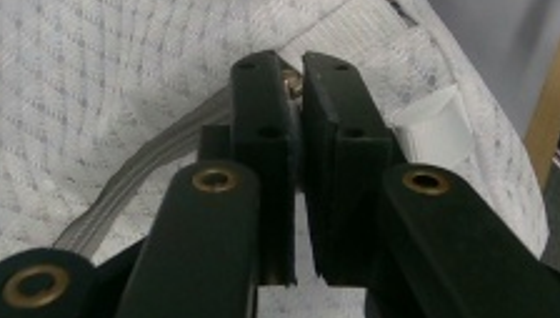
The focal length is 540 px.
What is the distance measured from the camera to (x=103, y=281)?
0.07m

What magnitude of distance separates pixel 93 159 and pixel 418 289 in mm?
109

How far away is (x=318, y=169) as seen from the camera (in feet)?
0.30

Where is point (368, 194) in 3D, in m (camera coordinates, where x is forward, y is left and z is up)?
(0.085, -0.014, -0.005)

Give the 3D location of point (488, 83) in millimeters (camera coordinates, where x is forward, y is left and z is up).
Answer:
(244, -93, 34)

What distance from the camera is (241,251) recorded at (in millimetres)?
64

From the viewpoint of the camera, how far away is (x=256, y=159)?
0.281 feet

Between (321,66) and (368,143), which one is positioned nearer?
(368,143)

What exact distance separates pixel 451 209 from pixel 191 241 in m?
0.03

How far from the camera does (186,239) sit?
0.07 metres

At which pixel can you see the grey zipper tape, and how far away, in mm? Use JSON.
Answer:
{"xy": [141, 171], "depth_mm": 149}

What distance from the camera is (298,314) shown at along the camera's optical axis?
16.0 centimetres

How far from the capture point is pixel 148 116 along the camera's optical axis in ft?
0.52

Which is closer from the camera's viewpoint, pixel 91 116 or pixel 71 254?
pixel 71 254

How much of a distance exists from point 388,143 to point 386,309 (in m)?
0.02

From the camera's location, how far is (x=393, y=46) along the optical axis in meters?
0.15

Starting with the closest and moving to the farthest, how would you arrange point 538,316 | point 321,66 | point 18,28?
point 538,316
point 321,66
point 18,28

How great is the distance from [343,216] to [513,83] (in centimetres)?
19.8
